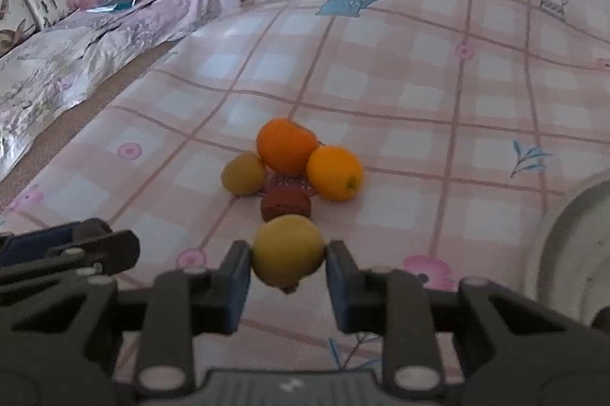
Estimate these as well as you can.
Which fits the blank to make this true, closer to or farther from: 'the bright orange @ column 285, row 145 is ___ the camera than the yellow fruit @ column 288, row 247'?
Farther from
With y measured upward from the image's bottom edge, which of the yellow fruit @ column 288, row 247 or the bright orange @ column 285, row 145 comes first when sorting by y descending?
The bright orange
